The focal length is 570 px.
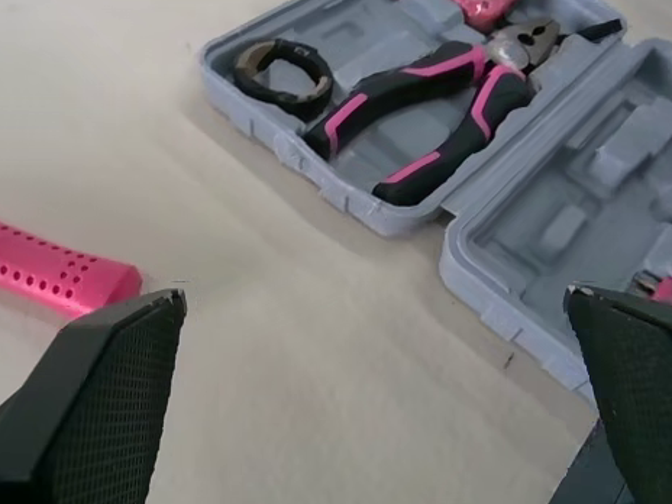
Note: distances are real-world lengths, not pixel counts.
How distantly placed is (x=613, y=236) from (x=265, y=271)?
138mm

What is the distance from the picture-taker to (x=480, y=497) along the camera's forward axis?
0.557 feet

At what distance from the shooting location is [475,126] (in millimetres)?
239

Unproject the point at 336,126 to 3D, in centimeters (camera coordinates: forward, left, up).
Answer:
(22.5, 0.0, 4.9)

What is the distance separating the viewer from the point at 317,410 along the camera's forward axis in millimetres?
179

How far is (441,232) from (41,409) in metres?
0.179

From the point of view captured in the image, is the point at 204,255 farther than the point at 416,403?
Yes

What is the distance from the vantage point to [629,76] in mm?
276

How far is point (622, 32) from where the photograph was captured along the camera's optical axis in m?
0.292

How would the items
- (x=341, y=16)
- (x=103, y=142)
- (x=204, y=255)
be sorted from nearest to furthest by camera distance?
(x=204, y=255)
(x=103, y=142)
(x=341, y=16)

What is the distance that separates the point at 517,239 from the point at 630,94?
11.8 cm

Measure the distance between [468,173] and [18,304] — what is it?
0.547ft

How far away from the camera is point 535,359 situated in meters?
0.197

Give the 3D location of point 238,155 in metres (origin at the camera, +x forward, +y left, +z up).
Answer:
(0.236, 0.041, 0.040)

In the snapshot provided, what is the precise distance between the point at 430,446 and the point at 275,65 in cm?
17.2

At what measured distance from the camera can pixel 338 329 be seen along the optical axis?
196 mm

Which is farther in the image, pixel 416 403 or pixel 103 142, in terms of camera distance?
pixel 103 142

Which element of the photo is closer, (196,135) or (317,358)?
(317,358)

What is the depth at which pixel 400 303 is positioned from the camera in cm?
20.5

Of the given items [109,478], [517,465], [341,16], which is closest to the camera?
[109,478]

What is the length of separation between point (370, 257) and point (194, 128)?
0.312ft

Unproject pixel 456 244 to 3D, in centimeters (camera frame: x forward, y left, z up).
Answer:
(19.7, -4.2, 0.3)

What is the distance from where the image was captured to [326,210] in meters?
0.225
